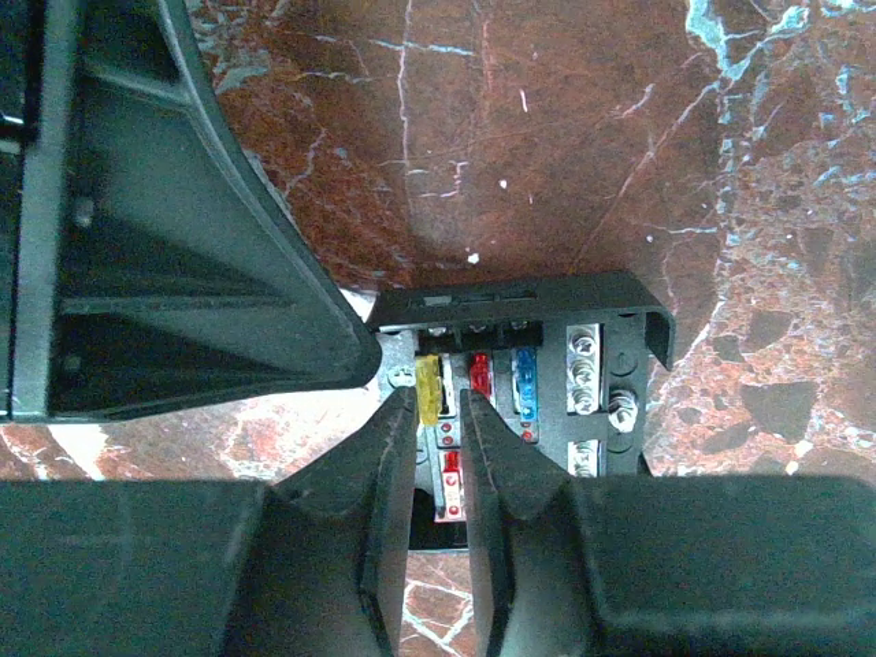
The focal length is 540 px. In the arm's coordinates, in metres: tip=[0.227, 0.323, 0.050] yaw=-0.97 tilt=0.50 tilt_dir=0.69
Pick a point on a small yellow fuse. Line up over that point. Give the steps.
Small yellow fuse: at (427, 363)
Spot straight below the gripper: (421, 395)
Error right in the image ≈ 0.001 m
Error up in the image ≈ 0.007 m
Image right, in the arm's axes = (cos(yaw), sin(yaw)) = (cos(-0.97), sin(-0.97)) = (0.565, -0.825)
Image up, in the arm's axes = (-sin(yaw), cos(yaw)) = (0.825, 0.565)
Move = error right × image right + error up × image up = 0.001 × (0.565, -0.825) + 0.007 × (0.825, 0.565) = (0.006, 0.003) m
New position = tip + move = (0.227, 0.323) + (0.006, 0.003) = (0.233, 0.326) m
Length of the move = √(0.006² + 0.003²) = 0.007 m
Lined up already (within 0.02 m)? 0.007 < 0.02, so yes
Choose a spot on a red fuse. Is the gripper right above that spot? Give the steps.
Red fuse: at (479, 375)
Spot straight below the gripper: (421, 395)
Error right in the image ≈ 0.017 m
Error up in the image ≈ 0.003 m
Image right, in the arm's axes = (cos(yaw), sin(yaw)) = (cos(-0.97), sin(-0.97)) = (0.565, -0.825)
Image up, in the arm's axes = (-sin(yaw), cos(yaw)) = (0.825, 0.565)
Move = error right × image right + error up × image up = 0.017 × (0.565, -0.825) + 0.003 × (0.825, 0.565) = (0.012, -0.012) m
New position = tip + move = (0.227, 0.323) + (0.012, -0.012) = (0.239, 0.311) m
Length of the move = √(0.012² + (-0.012)²) = 0.017 m
Lined up (within 0.02 m)? 0.017 < 0.02, so yes
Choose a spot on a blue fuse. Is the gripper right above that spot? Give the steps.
Blue fuse: at (524, 356)
Spot straight below the gripper: (421, 395)
Error right in the image ≈ 0.029 m
Error up in the image ≈ 0.008 m
Image right, in the arm's axes = (cos(yaw), sin(yaw)) = (cos(-0.97), sin(-0.97)) = (0.565, -0.825)
Image up, in the arm's axes = (-sin(yaw), cos(yaw)) = (0.825, 0.565)
Move = error right × image right + error up × image up = 0.029 × (0.565, -0.825) + 0.008 × (0.825, 0.565) = (0.023, -0.019) m
New position = tip + move = (0.227, 0.323) + (0.023, -0.019) = (0.250, 0.304) m
Length of the move = √(0.023² + (-0.019)²) = 0.030 m
Lined up (within 0.02 m)? 0.030 ≥ 0.02, so no
